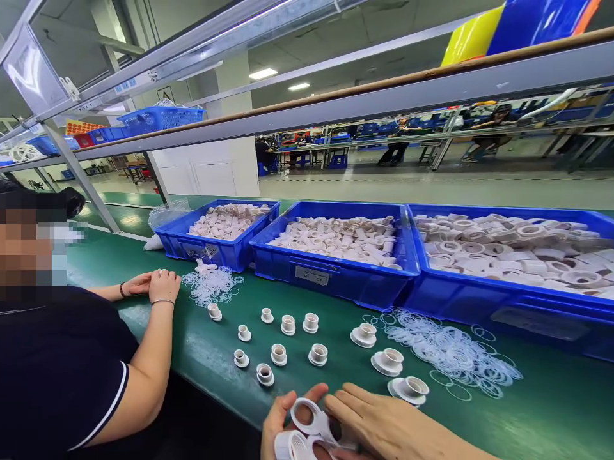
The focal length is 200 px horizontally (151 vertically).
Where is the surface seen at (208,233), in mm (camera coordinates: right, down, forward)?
(-386, 19, 766)

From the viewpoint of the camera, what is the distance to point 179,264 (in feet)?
2.313

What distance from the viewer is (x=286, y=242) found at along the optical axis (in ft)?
2.227

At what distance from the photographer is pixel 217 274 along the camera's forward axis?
1.980ft

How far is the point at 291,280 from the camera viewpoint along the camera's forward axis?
2.046ft

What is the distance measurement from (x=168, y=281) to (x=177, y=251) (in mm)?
237

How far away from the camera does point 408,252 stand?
1.975ft

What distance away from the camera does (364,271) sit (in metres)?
0.516

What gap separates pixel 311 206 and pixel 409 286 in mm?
540

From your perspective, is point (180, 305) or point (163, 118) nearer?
point (180, 305)

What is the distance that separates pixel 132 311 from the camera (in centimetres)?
45.0

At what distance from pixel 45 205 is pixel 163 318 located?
1.327 feet

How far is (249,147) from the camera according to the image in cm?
226.8

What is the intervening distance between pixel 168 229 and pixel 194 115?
1.967 feet

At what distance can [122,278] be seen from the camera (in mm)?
560

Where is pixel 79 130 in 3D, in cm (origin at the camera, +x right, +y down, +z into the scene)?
(-86.6, -55.5, 51.9)

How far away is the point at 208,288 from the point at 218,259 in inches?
5.34

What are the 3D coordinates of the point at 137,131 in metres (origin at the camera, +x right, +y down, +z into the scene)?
(-0.587, -0.500, 0.564)

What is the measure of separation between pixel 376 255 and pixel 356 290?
14.2 centimetres
